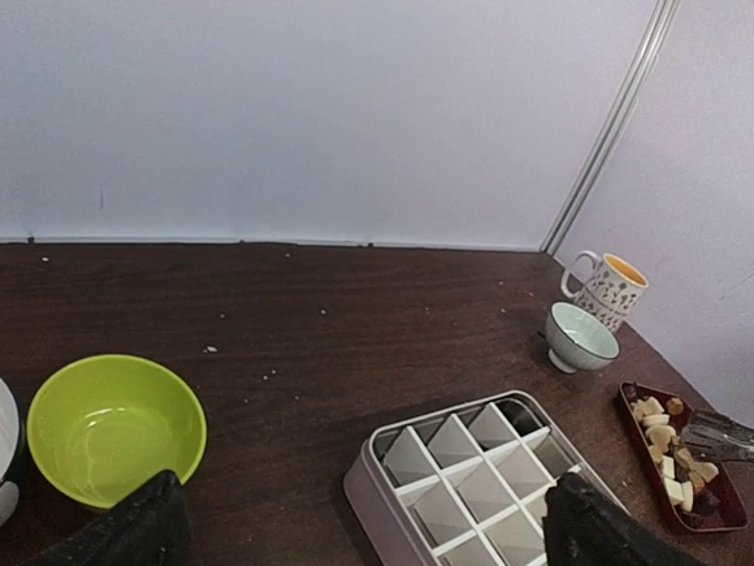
<question>Locate the dark red tray at x=671, y=515 first; is the green bowl at x=113, y=419 on its left or right side in the image?</question>
<answer>left</answer>
<question>vertically in the picture, does the green bowl at x=113, y=419 go down or up to reach the dark red tray at x=671, y=515?</question>
<answer>down</answer>
